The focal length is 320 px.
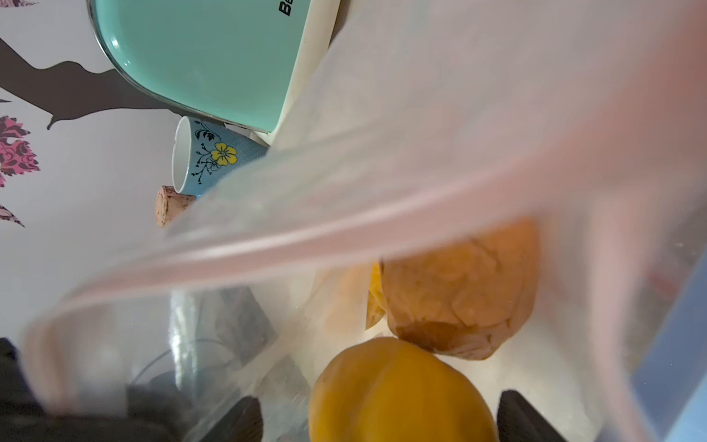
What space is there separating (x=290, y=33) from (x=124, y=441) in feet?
1.061

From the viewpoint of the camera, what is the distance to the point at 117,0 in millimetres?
250

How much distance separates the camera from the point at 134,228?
20.66 inches

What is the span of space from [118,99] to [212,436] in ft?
1.660

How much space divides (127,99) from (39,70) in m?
0.082

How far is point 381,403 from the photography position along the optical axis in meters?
0.089

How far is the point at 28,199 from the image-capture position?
0.443 m

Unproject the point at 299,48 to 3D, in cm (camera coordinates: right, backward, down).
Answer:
(-5.1, -32.2, -15.6)

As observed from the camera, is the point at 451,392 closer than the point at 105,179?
Yes

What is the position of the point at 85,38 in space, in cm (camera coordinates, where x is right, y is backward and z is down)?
(-31.8, -41.5, -20.3)

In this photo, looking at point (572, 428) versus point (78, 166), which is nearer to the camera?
point (572, 428)

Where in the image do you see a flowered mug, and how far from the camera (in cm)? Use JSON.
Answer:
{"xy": [211, 155], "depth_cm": 36.3}

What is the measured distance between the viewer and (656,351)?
0.074 metres

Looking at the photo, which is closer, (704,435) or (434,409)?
(434,409)

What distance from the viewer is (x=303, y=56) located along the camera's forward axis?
32.3 centimetres

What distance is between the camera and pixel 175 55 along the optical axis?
0.916 ft

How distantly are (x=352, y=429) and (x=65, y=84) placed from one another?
1.720ft

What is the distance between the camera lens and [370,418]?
0.087m
